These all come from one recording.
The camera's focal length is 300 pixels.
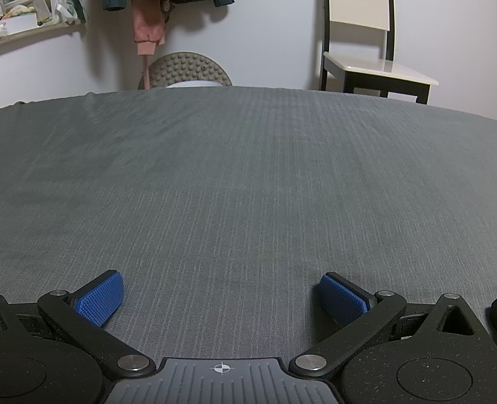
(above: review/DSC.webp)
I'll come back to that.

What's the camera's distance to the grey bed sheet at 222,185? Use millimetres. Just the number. 216
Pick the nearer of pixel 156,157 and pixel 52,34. pixel 156,157
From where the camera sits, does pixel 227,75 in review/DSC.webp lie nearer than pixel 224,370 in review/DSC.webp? no
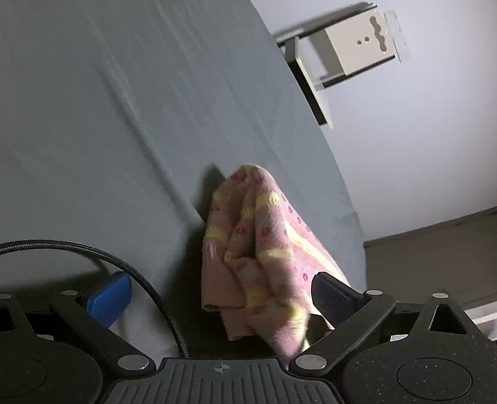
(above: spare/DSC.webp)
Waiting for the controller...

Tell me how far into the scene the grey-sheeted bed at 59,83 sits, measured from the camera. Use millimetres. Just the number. 108
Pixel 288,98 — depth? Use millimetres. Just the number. 440
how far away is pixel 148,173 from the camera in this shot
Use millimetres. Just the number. 149
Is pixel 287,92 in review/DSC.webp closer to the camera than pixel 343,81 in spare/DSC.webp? yes
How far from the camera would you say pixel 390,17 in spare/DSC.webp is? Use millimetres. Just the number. 1401
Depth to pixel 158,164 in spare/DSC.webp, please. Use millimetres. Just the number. 157
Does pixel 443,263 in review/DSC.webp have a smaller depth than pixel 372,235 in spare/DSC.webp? yes
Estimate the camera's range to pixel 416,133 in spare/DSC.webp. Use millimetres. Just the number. 1958
